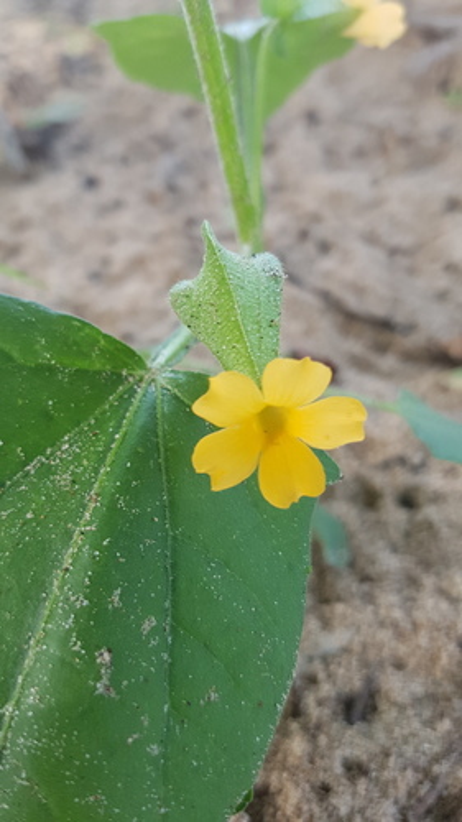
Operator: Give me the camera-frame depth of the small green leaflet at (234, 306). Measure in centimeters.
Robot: 17.2 centimetres
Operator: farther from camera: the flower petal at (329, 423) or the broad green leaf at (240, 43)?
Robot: the broad green leaf
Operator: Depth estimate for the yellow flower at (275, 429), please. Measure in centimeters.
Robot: 16.2 centimetres
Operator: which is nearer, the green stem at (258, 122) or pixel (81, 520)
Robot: pixel (81, 520)
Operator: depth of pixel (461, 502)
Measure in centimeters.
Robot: 23.1 centimetres
